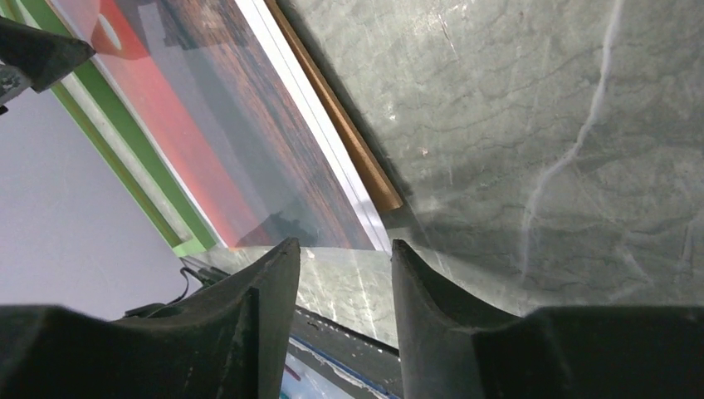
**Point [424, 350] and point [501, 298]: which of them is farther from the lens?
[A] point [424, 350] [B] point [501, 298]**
[B] point [501, 298]

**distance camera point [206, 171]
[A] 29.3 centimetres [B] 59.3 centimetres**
[A] 29.3 centimetres

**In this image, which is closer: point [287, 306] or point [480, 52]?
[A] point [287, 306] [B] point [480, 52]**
[B] point [480, 52]

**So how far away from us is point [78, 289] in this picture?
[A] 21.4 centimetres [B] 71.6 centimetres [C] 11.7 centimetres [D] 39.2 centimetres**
[B] 71.6 centimetres

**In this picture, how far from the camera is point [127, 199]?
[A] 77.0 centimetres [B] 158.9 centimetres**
[A] 77.0 centimetres

